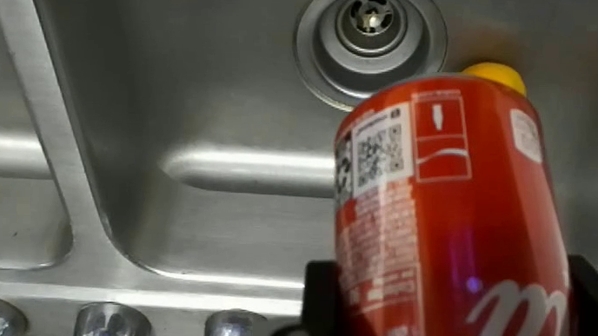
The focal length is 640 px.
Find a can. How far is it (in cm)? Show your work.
Position in the image: (452, 206)
Edges: (339, 278), (562, 241)
Apparent size = √((562 - 339)² + (278 - 241)²) = 226 px
Physical size ≈ 5.1 cm
Distance = focal length × physical size / apparent size = 640 × 5.1 / 226 = 14.4 cm
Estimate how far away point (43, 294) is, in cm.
47.2
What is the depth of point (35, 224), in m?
0.485
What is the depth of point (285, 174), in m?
0.522
